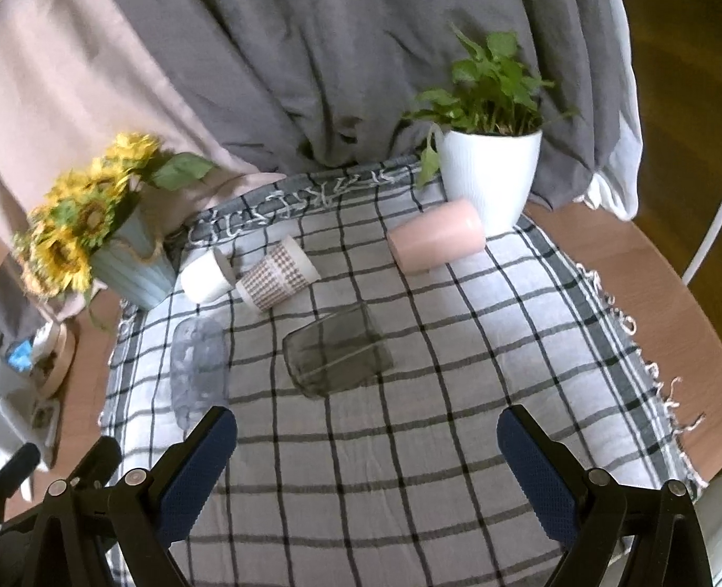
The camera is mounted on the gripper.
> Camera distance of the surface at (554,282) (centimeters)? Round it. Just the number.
35
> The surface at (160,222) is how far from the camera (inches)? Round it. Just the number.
20
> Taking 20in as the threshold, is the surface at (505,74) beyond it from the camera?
No
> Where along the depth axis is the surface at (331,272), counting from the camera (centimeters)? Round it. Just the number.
44
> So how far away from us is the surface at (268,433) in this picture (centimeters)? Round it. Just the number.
30
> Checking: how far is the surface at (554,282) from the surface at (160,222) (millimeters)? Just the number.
634
